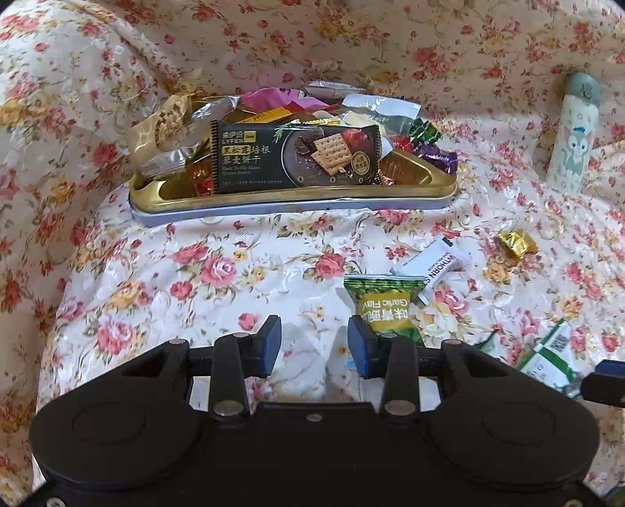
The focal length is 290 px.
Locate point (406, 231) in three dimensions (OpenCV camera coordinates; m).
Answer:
(0.076, -0.019, 0.235)

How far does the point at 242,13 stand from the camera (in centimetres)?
23.5

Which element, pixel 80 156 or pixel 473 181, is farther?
pixel 473 181

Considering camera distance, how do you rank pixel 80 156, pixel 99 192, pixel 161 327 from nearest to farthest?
pixel 161 327 → pixel 80 156 → pixel 99 192

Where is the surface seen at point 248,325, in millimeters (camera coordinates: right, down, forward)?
(-44, 46, 183)

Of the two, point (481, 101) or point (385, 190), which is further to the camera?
point (481, 101)

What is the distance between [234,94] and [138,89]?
0.427ft

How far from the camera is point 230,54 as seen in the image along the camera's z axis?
28.7 cm

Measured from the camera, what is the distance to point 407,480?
1.54 inches

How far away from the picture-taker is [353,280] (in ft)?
0.589

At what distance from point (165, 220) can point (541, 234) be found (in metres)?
0.375

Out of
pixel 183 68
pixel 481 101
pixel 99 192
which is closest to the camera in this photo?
pixel 99 192

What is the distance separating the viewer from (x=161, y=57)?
0.253 meters

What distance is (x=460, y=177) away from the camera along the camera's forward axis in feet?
0.941

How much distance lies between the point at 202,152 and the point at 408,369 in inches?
9.01

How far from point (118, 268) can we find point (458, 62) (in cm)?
44.1

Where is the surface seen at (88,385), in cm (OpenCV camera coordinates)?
(-6.1, 3.5, 5.4)

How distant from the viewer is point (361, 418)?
58mm

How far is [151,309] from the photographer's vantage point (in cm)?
18.0

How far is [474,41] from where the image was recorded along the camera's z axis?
0.805 ft

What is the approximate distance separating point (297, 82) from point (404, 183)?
20.8 centimetres

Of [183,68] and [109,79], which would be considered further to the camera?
[183,68]

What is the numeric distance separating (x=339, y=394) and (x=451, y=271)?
13.2 centimetres
